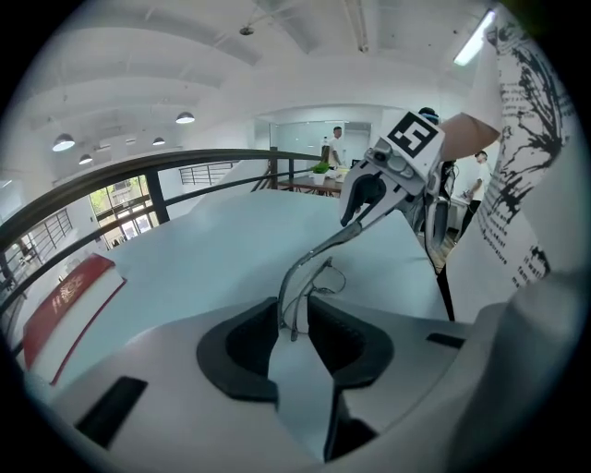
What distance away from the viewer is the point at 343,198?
215 millimetres

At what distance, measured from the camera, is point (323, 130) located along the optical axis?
13.376 ft

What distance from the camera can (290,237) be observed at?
342 millimetres

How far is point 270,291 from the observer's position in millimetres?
198

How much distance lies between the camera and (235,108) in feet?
10.51

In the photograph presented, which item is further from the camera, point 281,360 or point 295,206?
point 295,206

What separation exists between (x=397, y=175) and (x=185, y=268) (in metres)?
0.40

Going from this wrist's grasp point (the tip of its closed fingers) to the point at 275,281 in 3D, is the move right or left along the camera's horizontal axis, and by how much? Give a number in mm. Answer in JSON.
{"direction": "left", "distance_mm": 37}

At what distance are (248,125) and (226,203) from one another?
437.5cm

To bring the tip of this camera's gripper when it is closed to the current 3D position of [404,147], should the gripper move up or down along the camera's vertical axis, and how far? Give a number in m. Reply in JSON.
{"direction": "up", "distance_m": 0.162}

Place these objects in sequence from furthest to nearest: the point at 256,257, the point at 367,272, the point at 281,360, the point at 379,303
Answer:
the point at 256,257 > the point at 367,272 > the point at 379,303 > the point at 281,360

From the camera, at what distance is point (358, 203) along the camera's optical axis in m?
0.22

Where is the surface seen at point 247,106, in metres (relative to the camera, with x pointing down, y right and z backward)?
(-3.721, -1.374, -3.152)

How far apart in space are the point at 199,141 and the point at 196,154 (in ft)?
16.64

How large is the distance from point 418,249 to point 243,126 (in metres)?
4.97

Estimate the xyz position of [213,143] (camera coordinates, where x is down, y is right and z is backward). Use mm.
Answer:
(-2981, -2675, -3818)

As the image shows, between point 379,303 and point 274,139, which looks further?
point 274,139

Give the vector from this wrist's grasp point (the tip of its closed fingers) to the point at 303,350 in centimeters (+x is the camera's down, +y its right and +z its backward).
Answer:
(7.7, 0.3, -1.5)

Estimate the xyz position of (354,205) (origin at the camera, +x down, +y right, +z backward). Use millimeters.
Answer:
(-43, 98, -212)

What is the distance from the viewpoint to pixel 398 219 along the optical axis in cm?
46.5

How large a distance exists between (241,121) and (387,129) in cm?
492.0

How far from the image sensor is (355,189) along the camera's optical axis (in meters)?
0.21

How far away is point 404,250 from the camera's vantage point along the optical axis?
28.6 cm

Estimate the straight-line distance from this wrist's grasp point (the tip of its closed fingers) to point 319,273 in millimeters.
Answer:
129

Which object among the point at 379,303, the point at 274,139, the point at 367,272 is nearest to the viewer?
the point at 379,303

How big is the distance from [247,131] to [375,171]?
479.6 centimetres
